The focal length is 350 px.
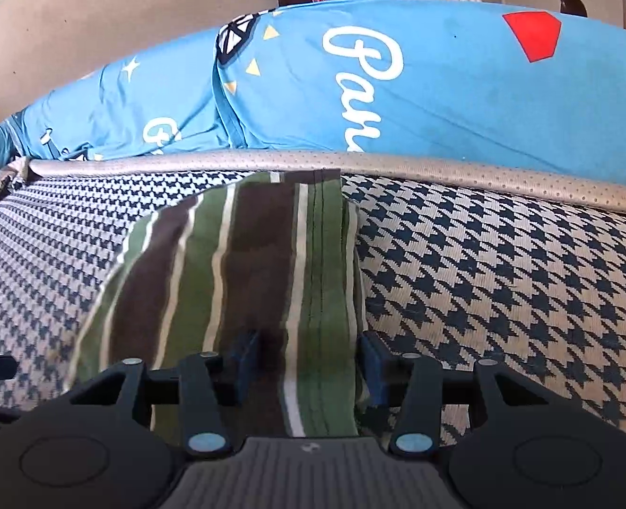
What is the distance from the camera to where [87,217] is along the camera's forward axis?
35.3 centimetres

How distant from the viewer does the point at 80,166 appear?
0.52 meters

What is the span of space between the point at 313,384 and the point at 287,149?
0.942ft

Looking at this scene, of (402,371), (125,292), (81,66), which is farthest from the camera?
(81,66)

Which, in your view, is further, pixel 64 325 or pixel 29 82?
pixel 29 82

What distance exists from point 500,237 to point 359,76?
209 millimetres

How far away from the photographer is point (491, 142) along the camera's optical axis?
0.941 ft

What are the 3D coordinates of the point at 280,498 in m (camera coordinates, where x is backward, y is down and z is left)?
(-0.043, 0.036, 0.005)

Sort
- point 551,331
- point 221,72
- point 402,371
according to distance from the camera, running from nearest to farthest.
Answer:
point 402,371 < point 551,331 < point 221,72

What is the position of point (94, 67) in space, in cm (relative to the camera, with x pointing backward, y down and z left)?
(-106.2, -74.8, 87.0)

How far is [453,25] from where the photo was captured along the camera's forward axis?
263mm

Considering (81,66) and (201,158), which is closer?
(201,158)

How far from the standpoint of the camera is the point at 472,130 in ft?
0.95

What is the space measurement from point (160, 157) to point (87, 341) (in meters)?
0.33

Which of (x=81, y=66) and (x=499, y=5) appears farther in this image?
(x=81, y=66)

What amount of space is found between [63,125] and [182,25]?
105.5 cm

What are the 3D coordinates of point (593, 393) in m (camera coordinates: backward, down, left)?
(-0.118, 0.066, -0.133)

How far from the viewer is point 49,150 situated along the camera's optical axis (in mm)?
601

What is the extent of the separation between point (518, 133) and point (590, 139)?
0.254ft

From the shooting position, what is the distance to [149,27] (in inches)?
45.79

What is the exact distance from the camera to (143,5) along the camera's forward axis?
3.600 feet

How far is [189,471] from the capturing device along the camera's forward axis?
0.05 m

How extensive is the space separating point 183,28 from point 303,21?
4.453ft
